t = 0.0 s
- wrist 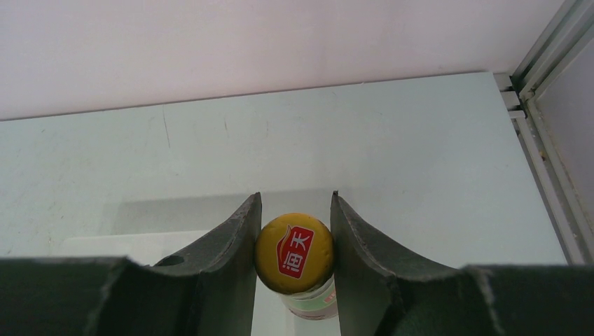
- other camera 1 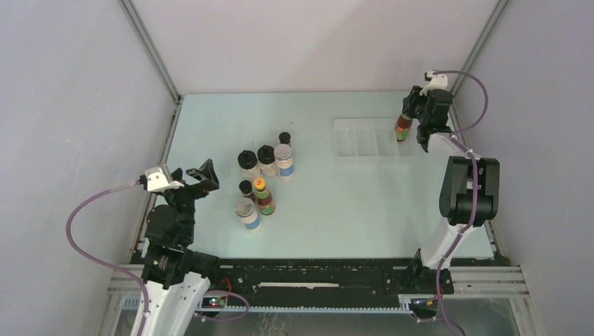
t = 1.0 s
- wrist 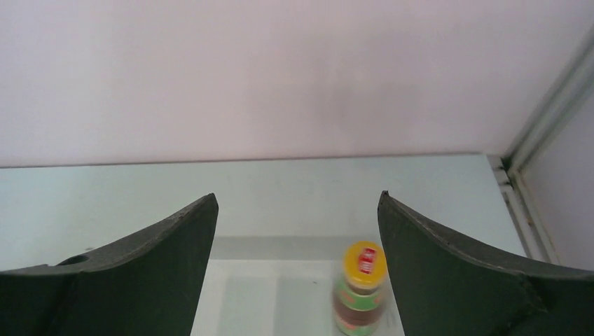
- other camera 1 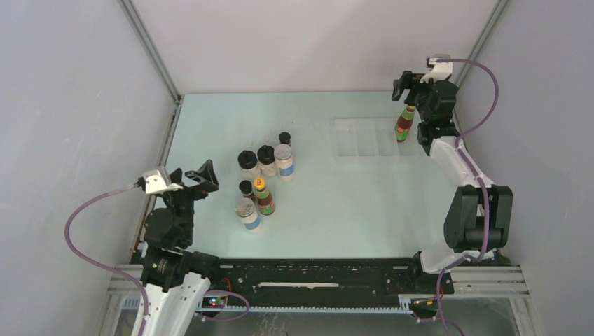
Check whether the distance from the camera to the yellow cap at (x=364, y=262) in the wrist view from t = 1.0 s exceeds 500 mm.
No.

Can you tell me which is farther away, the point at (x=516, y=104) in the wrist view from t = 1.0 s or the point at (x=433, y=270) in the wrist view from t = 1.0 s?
point at (x=516, y=104) in the wrist view from t = 1.0 s

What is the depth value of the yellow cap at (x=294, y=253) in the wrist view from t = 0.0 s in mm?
117

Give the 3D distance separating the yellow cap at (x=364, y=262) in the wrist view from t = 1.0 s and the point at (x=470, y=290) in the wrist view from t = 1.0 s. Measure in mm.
151

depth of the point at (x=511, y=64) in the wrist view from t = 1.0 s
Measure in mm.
370

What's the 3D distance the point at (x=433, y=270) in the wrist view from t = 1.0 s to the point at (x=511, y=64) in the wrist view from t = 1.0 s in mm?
392

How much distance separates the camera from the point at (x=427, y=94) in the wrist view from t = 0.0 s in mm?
373

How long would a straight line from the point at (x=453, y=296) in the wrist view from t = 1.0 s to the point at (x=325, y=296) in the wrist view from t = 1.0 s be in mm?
337

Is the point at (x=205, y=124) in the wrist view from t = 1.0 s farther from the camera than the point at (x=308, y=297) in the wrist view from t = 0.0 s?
Yes.

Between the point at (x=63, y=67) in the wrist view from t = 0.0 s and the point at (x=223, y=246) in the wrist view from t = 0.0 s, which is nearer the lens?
point at (x=223, y=246) in the wrist view from t = 0.0 s

